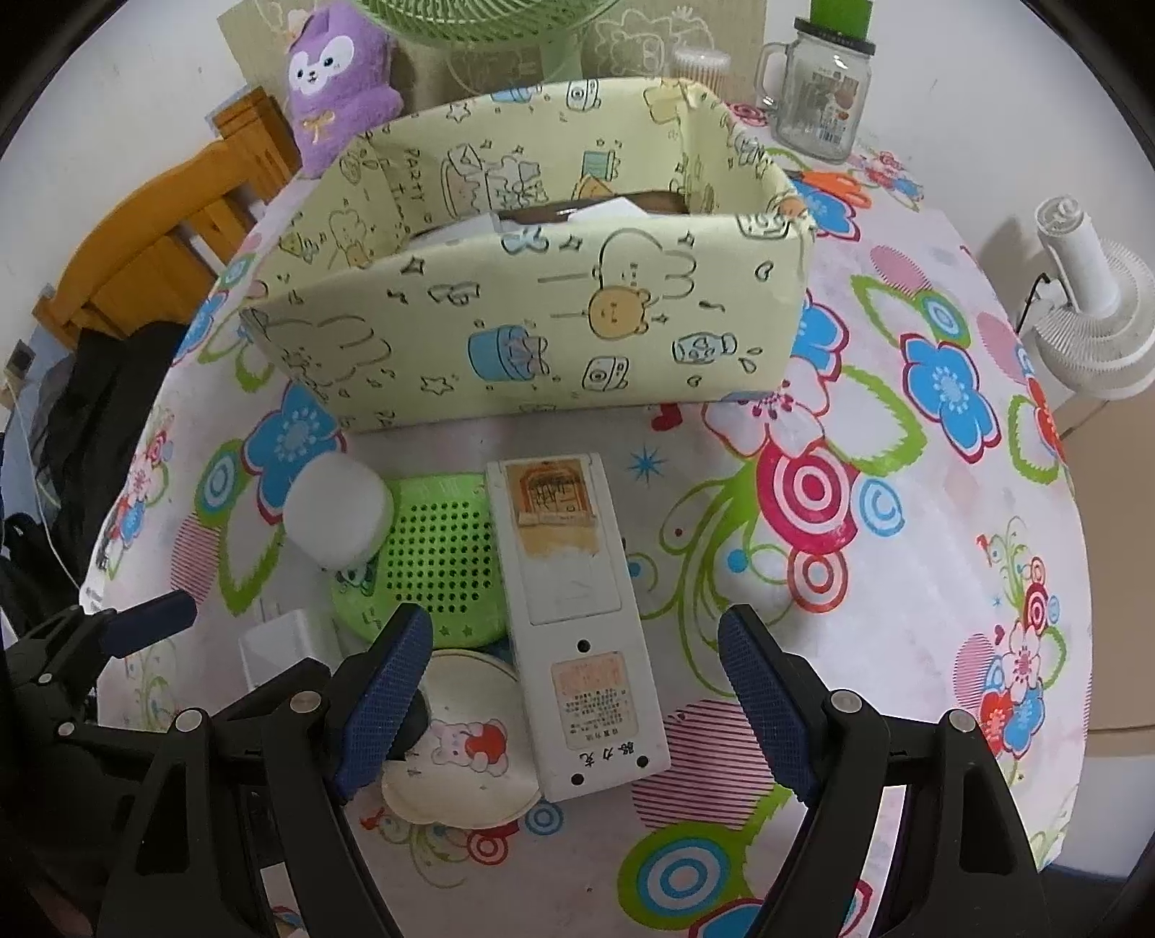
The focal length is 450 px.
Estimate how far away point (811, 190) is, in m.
0.252
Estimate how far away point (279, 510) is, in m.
0.196
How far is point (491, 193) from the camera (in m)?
0.213
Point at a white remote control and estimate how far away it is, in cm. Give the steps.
Position in the image: (575, 626)
Edges: (509, 635), (637, 609)
Span in the image = sqrt((637 - 509)^2 + (635 - 609)^2) = 131 px
Physical span: about 4.3 cm
Depth = focal length * physical span / span in the image = 450 * 4.3 / 131 = 14.8 cm
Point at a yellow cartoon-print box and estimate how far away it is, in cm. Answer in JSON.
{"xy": [659, 307], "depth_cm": 13.0}
